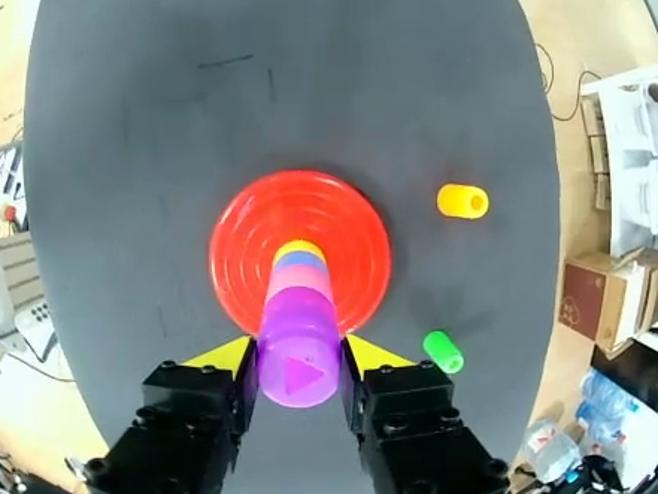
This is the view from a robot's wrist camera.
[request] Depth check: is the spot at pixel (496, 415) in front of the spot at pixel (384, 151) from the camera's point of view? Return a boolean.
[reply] False
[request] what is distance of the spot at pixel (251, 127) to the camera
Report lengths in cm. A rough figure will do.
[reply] 28 cm.
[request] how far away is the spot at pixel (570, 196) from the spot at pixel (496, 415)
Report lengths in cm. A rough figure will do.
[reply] 122 cm.
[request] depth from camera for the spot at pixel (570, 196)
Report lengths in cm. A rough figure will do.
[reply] 111 cm.
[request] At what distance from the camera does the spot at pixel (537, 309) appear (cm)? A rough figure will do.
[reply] 34 cm.
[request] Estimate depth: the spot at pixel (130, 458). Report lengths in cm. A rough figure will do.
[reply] 5 cm.
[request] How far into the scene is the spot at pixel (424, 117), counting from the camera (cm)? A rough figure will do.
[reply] 28 cm.
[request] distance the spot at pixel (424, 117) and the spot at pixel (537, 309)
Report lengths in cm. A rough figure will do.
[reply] 28 cm.
